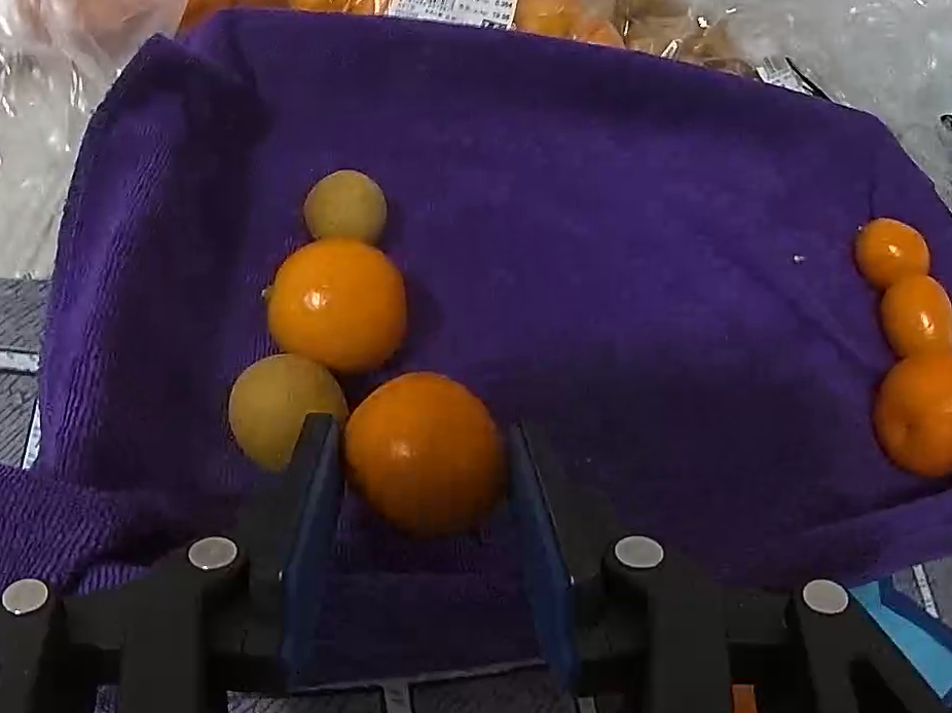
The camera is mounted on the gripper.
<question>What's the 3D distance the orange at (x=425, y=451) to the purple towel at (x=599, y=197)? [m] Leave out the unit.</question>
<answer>0.150</answer>
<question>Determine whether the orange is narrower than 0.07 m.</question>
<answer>yes</answer>
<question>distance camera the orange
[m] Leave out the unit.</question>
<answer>0.104</answer>
